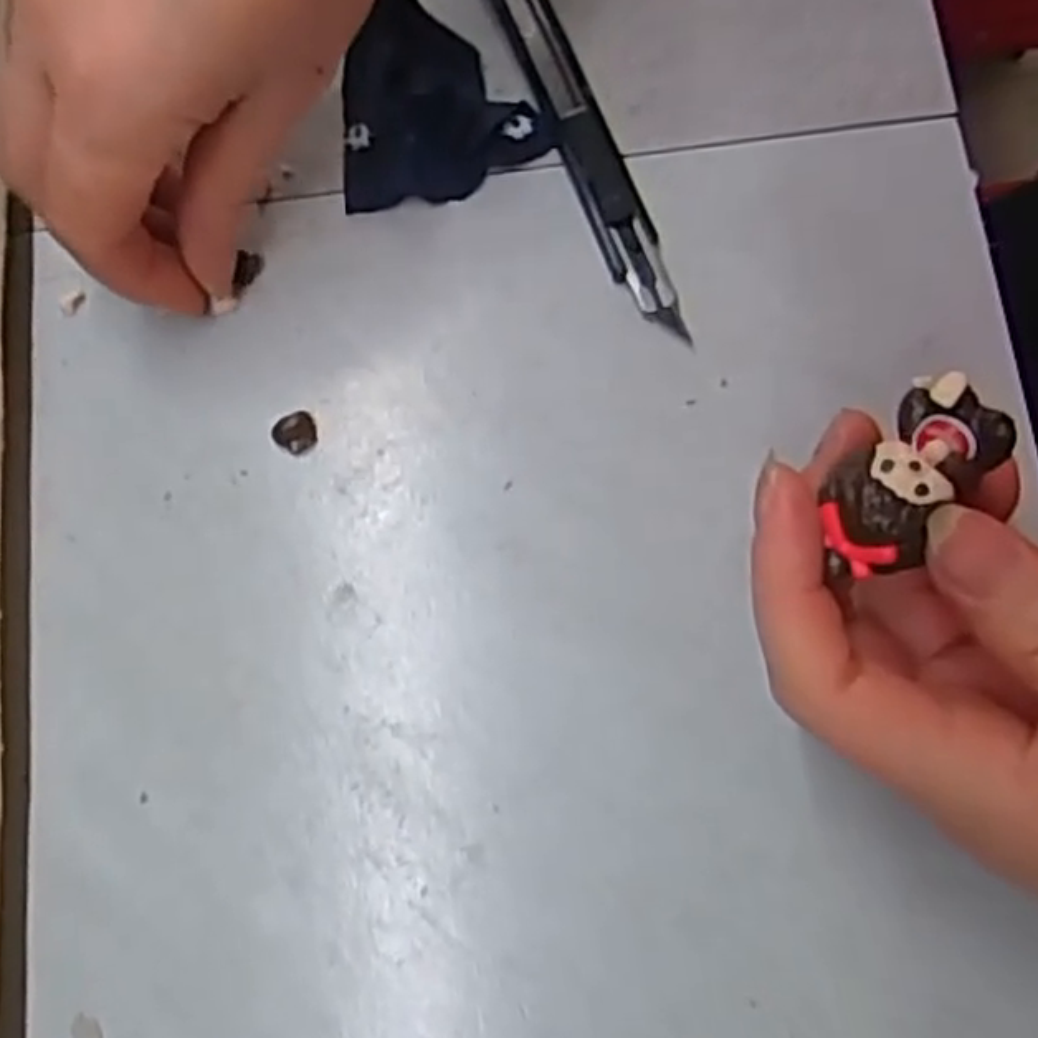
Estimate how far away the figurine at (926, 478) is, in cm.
21.0
